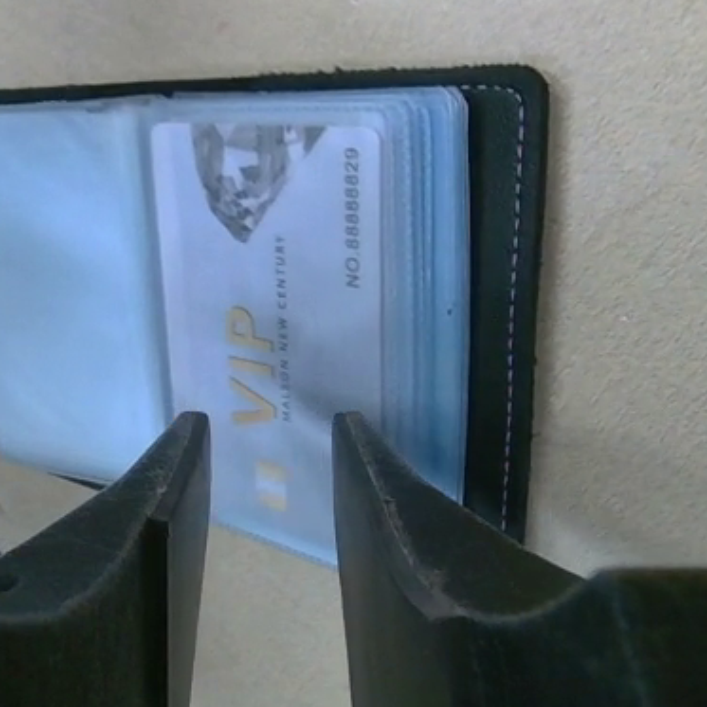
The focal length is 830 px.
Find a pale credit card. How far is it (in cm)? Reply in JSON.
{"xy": [266, 188], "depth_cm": 15.5}
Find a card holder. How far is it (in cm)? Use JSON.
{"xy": [507, 91], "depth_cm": 13.2}
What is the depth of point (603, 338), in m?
0.139
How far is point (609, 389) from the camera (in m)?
0.141
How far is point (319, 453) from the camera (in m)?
0.167
